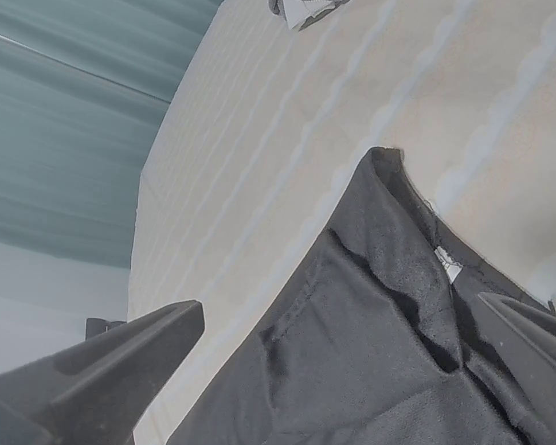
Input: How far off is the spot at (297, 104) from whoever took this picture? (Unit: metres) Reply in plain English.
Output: The image puts the spot at (297, 104) at a depth of 0.311 m.
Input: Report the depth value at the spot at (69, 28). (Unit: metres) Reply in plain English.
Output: The scene depth at the spot at (69, 28) is 1.125 m.
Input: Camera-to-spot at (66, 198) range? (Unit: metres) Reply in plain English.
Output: The image puts the spot at (66, 198) at a depth of 1.878 m.
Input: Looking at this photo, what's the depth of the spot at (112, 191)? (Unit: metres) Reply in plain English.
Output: The spot at (112, 191) sits 1.937 m from the camera.
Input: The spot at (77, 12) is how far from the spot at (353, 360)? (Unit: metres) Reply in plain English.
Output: In the real scene, the spot at (353, 360) and the spot at (77, 12) are separated by 1.717 m, point to point.
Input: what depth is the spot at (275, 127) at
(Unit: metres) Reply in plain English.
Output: The distance from the camera to the spot at (275, 127) is 0.346 m.
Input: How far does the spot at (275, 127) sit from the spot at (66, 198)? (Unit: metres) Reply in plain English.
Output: The direct distance between the spot at (66, 198) and the spot at (275, 127) works out to 2.119 m.
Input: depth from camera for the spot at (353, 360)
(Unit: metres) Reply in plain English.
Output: The scene depth at the spot at (353, 360) is 0.195 m.
